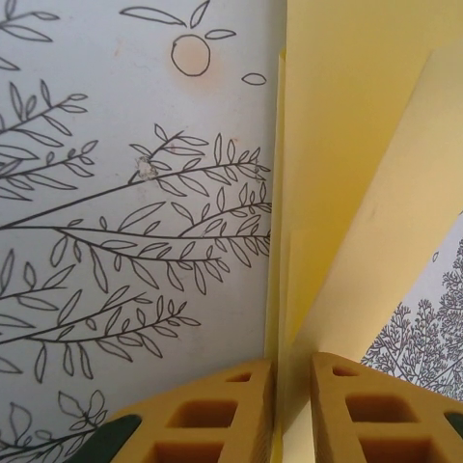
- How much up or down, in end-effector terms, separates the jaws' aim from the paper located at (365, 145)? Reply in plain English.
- Should be 4.9 centimetres up.
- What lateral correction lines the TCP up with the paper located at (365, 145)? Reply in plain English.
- My estimate is 1.9 centimetres right.
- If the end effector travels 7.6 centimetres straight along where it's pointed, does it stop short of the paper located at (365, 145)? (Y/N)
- N
